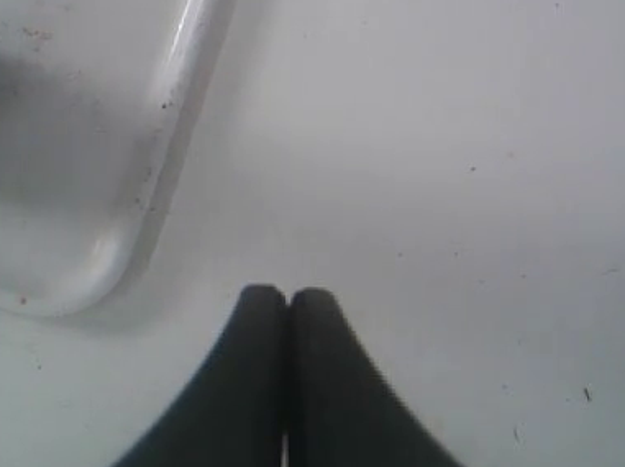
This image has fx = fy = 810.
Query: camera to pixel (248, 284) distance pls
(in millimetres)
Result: 346 mm
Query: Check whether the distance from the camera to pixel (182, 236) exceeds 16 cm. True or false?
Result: true
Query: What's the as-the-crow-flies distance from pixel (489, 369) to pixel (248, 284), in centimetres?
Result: 10.5 cm
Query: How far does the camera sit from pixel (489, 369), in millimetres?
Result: 344 mm
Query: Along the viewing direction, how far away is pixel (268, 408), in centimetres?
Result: 9.0 cm
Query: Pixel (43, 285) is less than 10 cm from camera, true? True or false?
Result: false
